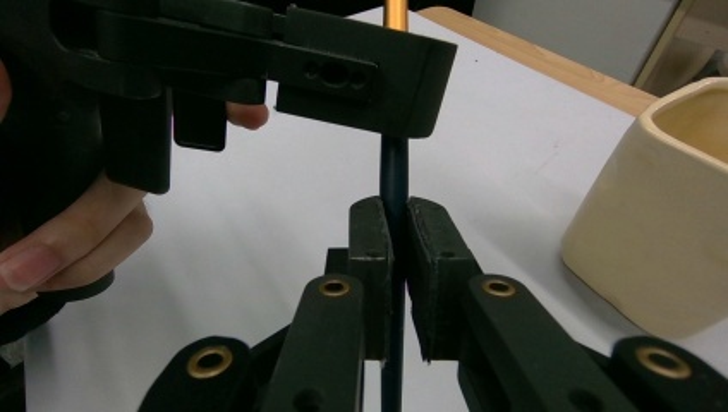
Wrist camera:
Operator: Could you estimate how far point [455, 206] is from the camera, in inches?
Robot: Roughly 11.0 in
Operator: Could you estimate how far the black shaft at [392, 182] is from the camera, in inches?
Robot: Roughly 3.4 in
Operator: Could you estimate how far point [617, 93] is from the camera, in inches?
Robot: Roughly 16.4 in
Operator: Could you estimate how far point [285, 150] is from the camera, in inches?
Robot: Roughly 12.9 in
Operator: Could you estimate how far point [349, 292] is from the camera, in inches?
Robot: Roughly 2.6 in
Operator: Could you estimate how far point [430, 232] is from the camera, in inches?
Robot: Roughly 3.1 in
